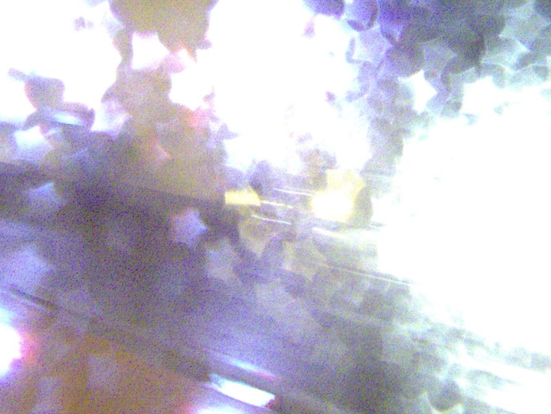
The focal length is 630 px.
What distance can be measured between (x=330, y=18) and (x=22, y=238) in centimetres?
717

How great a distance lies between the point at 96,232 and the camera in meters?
7.76

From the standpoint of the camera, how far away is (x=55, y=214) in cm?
881

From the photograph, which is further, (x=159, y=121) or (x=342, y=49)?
(x=342, y=49)

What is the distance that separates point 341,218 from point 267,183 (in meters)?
1.42

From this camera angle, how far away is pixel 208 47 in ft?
31.2

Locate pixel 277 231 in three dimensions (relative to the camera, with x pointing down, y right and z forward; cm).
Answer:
(32, 2, 907)

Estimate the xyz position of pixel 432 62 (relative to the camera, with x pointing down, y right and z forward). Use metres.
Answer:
(-3.55, 4.01, 15.96)

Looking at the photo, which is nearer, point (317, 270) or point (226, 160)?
point (317, 270)

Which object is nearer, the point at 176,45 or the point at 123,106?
the point at 176,45

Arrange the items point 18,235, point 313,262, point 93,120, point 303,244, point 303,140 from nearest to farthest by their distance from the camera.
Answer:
point 18,235 < point 313,262 < point 303,244 < point 93,120 < point 303,140

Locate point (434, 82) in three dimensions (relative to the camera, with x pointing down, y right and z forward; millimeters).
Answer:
(-3144, 4155, 16407)

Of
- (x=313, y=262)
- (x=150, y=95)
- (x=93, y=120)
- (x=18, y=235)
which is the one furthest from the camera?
(x=150, y=95)

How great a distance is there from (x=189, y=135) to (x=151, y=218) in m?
1.36

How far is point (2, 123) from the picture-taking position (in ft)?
34.5

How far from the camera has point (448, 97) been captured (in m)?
17.4

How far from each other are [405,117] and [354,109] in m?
2.59

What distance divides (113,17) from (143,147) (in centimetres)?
234

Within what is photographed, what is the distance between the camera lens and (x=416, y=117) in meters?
15.9

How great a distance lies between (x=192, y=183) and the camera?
9754 millimetres

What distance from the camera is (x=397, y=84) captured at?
14.7m

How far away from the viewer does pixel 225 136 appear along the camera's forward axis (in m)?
10.0

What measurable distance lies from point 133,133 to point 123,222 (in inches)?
85.6
